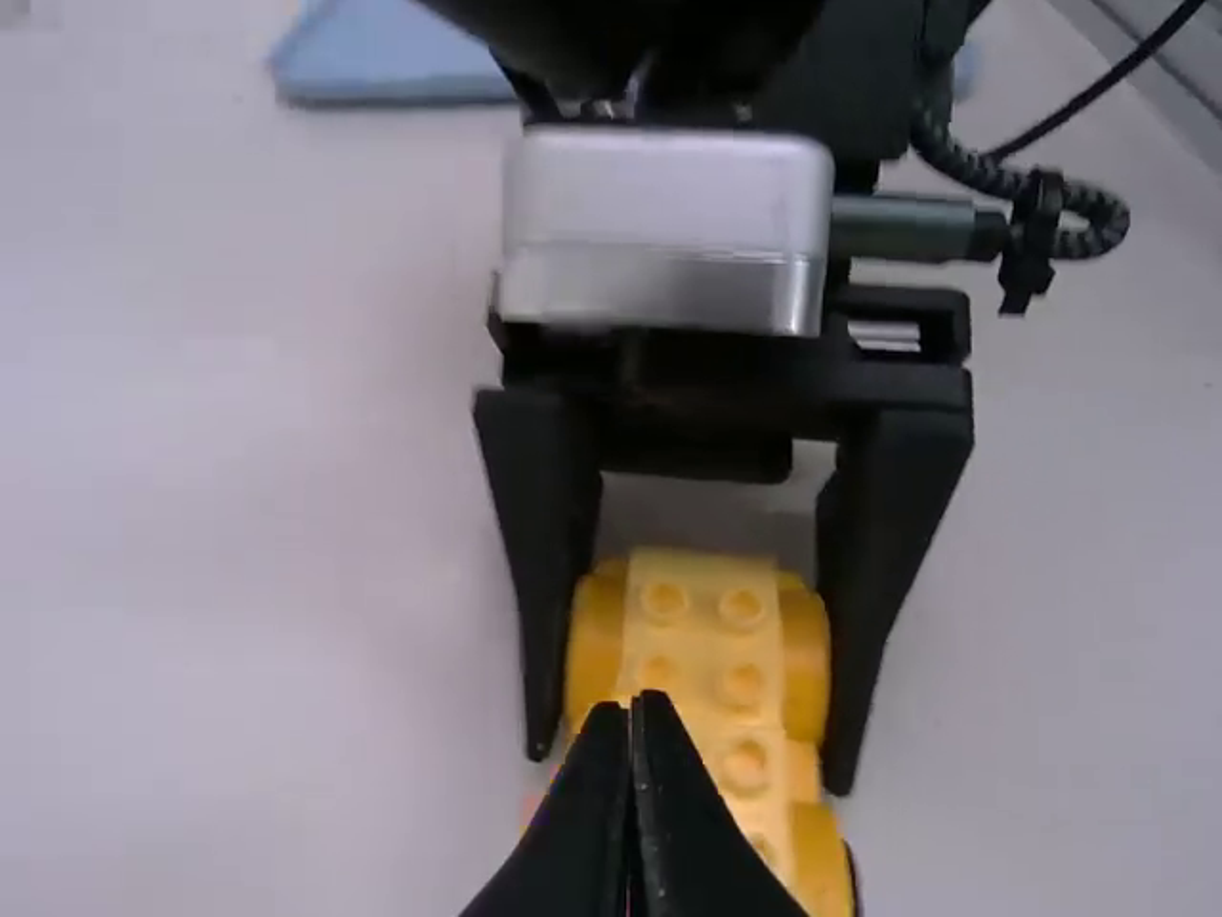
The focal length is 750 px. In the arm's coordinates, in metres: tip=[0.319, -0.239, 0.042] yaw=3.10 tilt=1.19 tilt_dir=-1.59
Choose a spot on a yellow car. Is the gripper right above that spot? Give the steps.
Yellow car: at (705, 648)
Spot straight below the gripper: (654, 887)
Error right in the picture ≈ 0.013 m
Error up in the picture ≈ 0.034 m
Picture right, in the arm's axes = (cos(yaw), sin(yaw)) = (cos(3.10), sin(3.10)) = (-0.999, 0.042)
Picture up, in the arm's axes = (-sin(yaw), cos(yaw)) = (-0.042, -0.999)
Move = error right * picture right + error up * picture up = 0.013 * (-0.999, 0.042) + 0.034 * (-0.042, -0.999) = (-0.014, -0.033) m
New position = tip + move = (0.319, -0.239) + (-0.014, -0.033) = (0.305, -0.272) m
Length of the move = sqrt((-0.014)^2 + (-0.033)^2) = 0.036 m
Lined up (within 0.02 m)? 0.036 >= 0.02, so no
